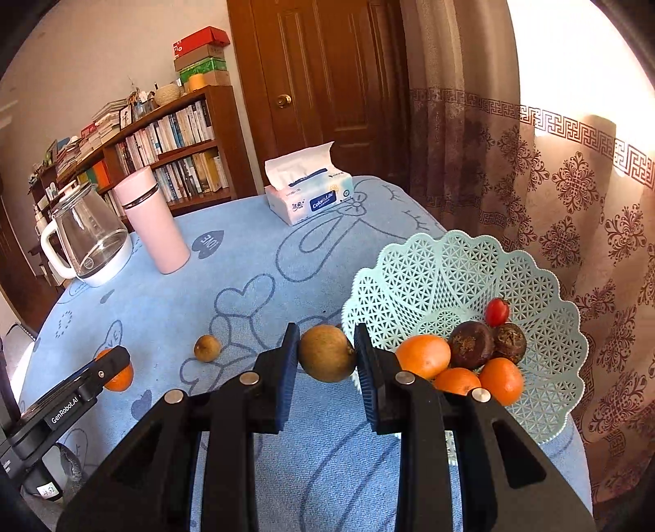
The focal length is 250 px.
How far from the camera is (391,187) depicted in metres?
0.45

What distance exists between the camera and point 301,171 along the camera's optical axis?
394 millimetres

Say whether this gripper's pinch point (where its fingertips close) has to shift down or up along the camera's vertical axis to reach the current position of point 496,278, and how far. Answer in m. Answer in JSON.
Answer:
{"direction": "up", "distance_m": 0.026}

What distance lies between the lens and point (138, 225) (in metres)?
0.28

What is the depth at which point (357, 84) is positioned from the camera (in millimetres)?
943

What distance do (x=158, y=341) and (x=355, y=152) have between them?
1.18 meters

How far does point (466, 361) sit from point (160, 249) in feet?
1.32

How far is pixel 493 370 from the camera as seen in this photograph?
14.3cm

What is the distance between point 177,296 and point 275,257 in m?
0.15

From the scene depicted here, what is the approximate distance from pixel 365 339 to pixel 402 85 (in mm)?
1255

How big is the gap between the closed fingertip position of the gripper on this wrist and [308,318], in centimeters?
12.1

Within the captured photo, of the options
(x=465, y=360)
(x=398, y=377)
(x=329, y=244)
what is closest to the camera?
(x=398, y=377)

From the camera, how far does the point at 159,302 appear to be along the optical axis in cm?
29.2

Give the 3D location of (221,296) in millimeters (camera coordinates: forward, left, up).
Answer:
(285, 125, -34)

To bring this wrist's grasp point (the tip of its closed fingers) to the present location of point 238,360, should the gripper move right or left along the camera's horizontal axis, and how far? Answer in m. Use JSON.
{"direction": "left", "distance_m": 0.084}

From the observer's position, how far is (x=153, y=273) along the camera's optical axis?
0.35m

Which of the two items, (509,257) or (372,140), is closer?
(509,257)

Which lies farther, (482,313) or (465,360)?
(482,313)

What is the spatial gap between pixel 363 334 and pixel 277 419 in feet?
0.18

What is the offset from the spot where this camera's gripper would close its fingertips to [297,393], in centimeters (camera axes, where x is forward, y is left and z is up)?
(6.0, 2.4, -6.8)

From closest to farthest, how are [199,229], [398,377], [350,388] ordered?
[398,377] → [350,388] → [199,229]

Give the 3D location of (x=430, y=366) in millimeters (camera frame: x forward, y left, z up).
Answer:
(158, -75, -70)

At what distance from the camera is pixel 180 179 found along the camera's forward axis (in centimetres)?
112.5

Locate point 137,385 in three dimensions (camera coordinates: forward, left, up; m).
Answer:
(0.197, 0.206, -0.130)

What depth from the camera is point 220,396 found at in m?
0.07

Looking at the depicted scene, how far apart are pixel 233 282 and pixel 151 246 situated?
0.15m

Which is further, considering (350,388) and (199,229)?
(199,229)
